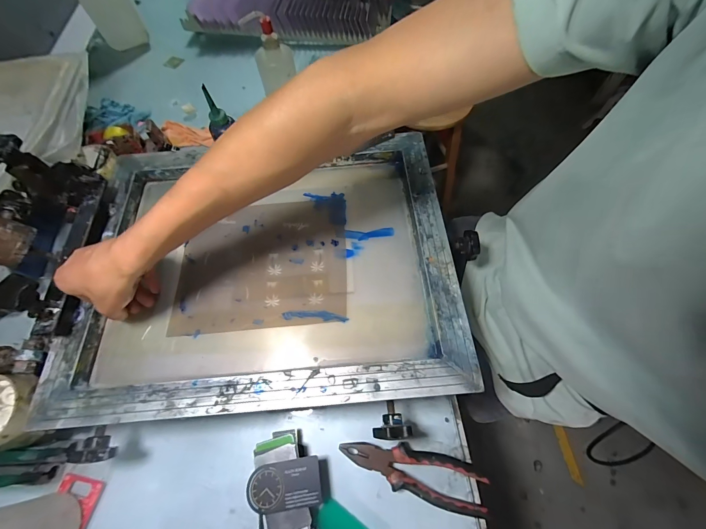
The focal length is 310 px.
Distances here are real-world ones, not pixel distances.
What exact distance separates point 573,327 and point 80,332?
1.898ft

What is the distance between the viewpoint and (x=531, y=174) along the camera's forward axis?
63.35 inches

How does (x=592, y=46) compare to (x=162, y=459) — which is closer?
(x=592, y=46)

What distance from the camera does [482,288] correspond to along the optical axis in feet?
1.603

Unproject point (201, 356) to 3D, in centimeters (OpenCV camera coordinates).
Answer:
(-18.9, 11.5, 38.1)

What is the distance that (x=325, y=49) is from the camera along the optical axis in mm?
844

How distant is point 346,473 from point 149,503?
0.262 metres

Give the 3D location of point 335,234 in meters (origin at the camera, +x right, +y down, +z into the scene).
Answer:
(-0.026, -0.045, 0.450)

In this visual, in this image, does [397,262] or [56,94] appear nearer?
[397,262]

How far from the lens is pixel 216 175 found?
0.252 metres

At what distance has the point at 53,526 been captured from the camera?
1.155 ft

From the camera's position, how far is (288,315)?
1.308ft

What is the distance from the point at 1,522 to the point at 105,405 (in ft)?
0.473

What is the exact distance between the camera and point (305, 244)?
1.456 ft

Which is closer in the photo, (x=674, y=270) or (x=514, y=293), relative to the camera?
(x=674, y=270)

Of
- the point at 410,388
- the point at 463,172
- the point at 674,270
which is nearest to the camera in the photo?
the point at 674,270

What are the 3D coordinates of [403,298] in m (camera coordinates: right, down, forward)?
(0.067, 0.046, 0.408)

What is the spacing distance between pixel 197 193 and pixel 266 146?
0.247 ft

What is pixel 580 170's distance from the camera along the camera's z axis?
10.39 inches

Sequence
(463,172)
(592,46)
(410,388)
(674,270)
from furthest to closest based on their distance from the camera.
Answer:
(463,172) > (410,388) > (674,270) > (592,46)

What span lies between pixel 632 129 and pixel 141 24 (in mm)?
1160

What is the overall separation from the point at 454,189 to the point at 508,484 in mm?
1258

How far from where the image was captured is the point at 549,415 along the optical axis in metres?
0.430
